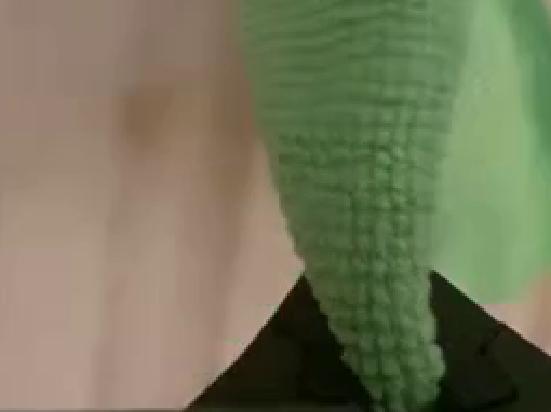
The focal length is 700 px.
Find the distance between the surface at 143,52 and the surface at 368,132. Give it in inches. -> 7.3 inches
Looking at this photo, what's the depth of the surface at 143,52? Give it in inches. -> 10.0 inches
So how far away from us is the surface at 517,124 in this picture? Give it in inches. -> 10.4 inches
